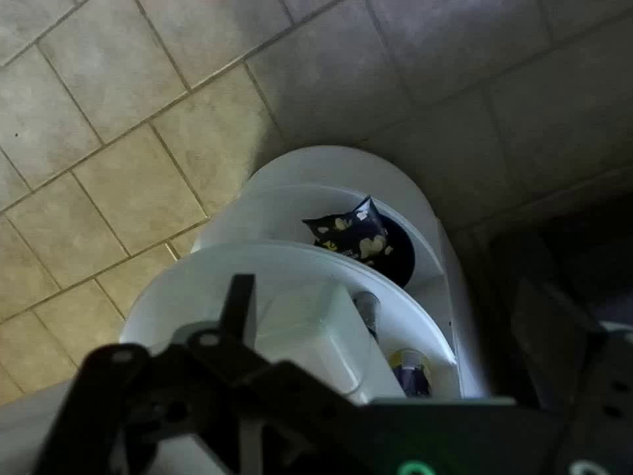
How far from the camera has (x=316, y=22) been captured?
1.11 metres

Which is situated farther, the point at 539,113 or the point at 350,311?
the point at 539,113

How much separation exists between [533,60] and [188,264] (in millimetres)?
863

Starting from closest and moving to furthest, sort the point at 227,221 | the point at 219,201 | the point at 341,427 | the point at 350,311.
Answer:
the point at 341,427 < the point at 350,311 < the point at 227,221 < the point at 219,201

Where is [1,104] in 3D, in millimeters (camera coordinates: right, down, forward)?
(-904, -382, 1348)

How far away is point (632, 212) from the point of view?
103.6 centimetres

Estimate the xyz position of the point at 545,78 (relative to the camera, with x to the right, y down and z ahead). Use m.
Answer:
(0.494, -0.343, 1.075)

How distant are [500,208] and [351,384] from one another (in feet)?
3.28

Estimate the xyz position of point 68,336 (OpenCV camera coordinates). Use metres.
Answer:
(-0.859, 0.341, 1.632)

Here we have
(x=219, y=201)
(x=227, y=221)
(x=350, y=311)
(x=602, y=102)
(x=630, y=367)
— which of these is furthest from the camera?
(x=219, y=201)

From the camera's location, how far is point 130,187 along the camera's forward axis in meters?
1.37

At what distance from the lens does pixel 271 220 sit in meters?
0.86

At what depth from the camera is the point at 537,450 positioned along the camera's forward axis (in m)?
0.09

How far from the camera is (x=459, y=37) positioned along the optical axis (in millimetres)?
1073

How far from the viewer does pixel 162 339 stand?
2.238ft

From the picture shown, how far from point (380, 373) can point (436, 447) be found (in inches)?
10.27

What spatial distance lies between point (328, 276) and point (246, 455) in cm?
54.1

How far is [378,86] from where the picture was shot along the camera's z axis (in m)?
1.14

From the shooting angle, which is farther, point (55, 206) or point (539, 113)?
point (55, 206)

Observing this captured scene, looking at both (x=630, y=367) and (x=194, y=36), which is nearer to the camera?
(x=630, y=367)

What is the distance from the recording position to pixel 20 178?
1.43 m

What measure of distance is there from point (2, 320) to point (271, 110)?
49.69 inches

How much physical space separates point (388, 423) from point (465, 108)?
44.98 inches
